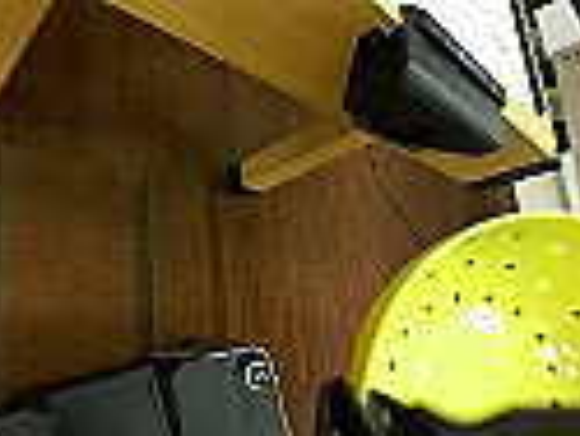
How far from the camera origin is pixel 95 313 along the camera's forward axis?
0.908m

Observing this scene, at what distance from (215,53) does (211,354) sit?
1.795ft

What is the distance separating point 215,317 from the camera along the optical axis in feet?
3.683

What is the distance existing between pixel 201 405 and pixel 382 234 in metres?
1.231

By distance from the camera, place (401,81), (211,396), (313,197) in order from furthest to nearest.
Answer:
(313,197) > (211,396) > (401,81)

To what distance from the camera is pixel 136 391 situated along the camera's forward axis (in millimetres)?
699

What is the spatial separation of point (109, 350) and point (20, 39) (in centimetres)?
63.0

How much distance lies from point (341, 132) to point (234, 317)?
58.0 centimetres

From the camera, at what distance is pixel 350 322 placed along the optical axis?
1.519 m

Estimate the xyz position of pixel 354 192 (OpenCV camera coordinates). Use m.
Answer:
(0.264, -0.105, 1.727)

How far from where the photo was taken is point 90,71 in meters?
1.024

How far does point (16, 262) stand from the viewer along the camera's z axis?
82.2 centimetres

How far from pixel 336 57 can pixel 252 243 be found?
902 millimetres

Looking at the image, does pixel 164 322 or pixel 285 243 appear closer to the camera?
pixel 164 322

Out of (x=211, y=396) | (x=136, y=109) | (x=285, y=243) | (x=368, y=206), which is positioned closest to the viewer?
(x=211, y=396)

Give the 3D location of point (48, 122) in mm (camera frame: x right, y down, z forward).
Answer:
(-539, -213, 925)

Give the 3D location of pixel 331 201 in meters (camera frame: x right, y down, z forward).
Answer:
(0.157, -0.062, 1.599)

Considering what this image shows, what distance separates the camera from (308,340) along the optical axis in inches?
52.99

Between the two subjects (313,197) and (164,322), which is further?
(313,197)

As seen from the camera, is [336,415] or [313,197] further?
[313,197]

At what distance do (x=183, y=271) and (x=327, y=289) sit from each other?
570 millimetres

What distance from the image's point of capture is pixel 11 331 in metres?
0.791

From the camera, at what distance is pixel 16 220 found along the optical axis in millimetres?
839
